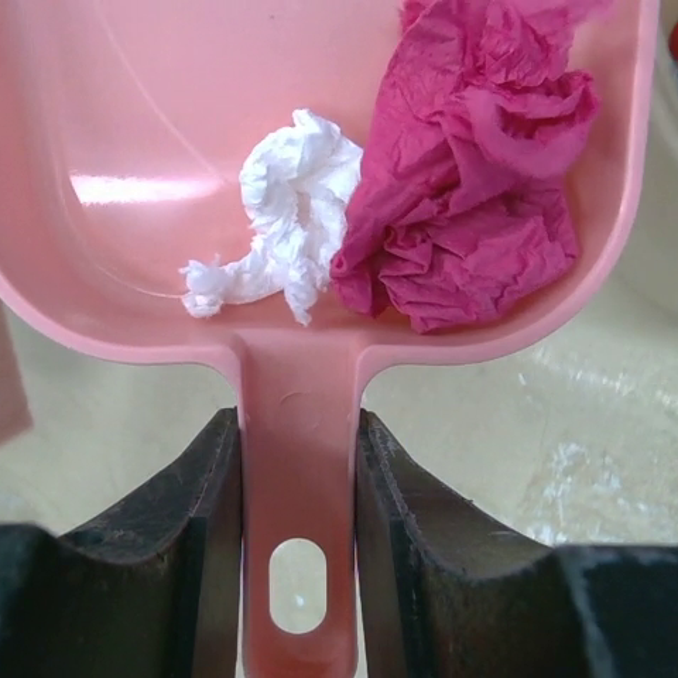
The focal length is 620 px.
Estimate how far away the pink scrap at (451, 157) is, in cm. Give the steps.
Actual size ~ 4.1 cm
Endpoints: (366, 145), (563, 173)
Size in the image = sqrt((563 - 366)**2 + (173 - 145)**2) = 199 px
Distance = focal length * actual size / size in the image = 620 * 4.1 / 199 = 12.8 cm
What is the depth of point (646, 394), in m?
0.406
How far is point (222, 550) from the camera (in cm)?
8.4
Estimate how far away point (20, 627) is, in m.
0.034
